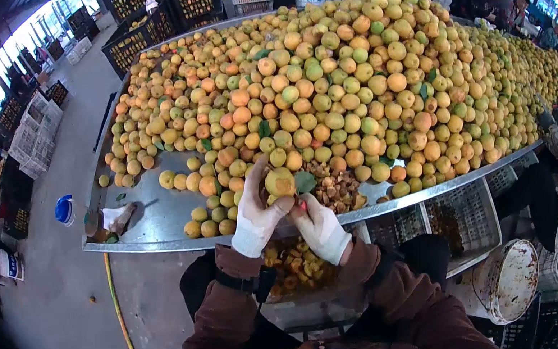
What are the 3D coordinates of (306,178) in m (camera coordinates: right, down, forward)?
(0.063, 0.010, 0.515)

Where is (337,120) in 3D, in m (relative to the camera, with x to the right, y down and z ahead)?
(0.139, -0.128, 0.500)

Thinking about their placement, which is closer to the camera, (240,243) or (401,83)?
(240,243)

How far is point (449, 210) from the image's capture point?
831 millimetres

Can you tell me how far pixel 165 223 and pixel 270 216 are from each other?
1.251 feet

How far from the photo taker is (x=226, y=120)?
0.575 meters

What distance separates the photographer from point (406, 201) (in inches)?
17.59

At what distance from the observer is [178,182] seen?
0.556 metres

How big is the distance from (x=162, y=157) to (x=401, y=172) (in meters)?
0.700

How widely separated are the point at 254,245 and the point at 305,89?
15.25 inches

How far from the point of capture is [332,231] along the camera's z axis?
1.093 ft

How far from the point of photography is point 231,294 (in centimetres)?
32.3

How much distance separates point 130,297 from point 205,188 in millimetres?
911

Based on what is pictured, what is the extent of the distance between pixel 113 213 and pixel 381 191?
763 millimetres

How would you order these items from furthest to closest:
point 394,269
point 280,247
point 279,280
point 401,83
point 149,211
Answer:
point 280,247 → point 279,280 → point 149,211 → point 401,83 → point 394,269

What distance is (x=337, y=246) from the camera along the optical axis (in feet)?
1.056

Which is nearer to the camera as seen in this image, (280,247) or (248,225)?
(248,225)

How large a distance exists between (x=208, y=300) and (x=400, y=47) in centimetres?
68.5

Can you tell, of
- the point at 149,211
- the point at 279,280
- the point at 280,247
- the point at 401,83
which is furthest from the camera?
the point at 280,247

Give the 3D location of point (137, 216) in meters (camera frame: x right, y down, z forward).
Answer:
(-0.435, 0.134, 0.569)

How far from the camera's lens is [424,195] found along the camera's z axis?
44.4 cm

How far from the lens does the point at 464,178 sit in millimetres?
447

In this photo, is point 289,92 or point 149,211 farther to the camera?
point 149,211
